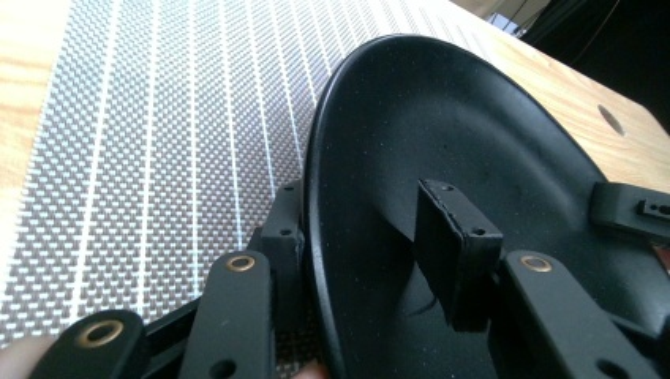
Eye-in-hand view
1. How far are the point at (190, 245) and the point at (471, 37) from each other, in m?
~0.31 meters
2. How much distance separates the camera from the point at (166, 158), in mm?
~105 millimeters
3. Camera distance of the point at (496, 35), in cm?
~35 centimeters
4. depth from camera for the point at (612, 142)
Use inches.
~15 inches
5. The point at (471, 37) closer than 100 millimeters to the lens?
no
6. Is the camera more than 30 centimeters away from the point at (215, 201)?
no
